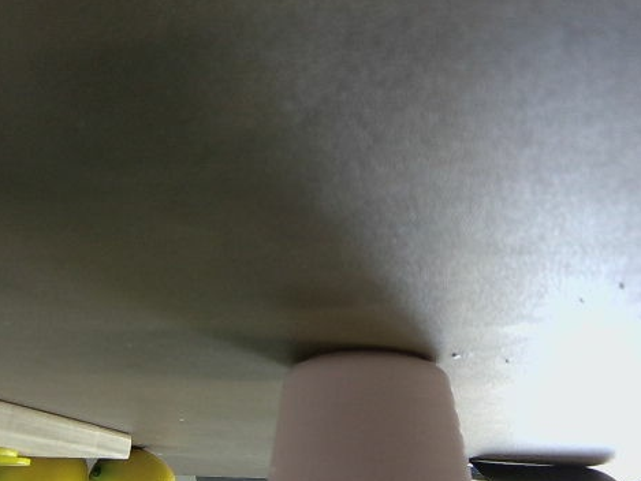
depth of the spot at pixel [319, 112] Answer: ~85 millimetres
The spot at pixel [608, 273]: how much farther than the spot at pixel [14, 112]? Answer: ~54 millimetres
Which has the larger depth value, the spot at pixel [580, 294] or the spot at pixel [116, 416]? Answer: the spot at pixel [116, 416]
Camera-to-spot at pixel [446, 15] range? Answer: ~69 millimetres
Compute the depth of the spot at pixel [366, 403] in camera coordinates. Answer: ~195 millimetres
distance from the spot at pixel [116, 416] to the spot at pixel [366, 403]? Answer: ~228 millimetres
